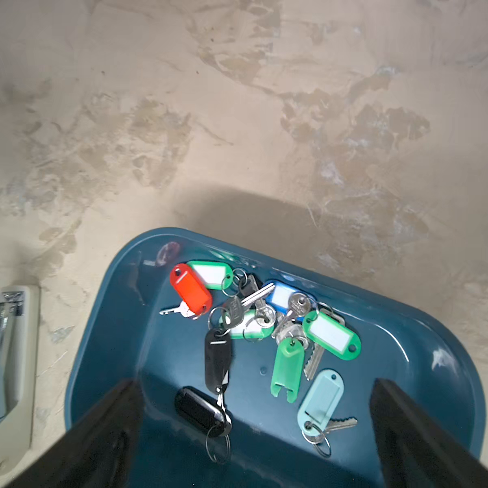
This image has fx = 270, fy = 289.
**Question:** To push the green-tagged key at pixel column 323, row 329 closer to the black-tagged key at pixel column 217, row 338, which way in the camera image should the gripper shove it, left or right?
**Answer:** left

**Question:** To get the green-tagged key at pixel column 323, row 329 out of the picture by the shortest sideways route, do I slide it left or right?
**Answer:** right

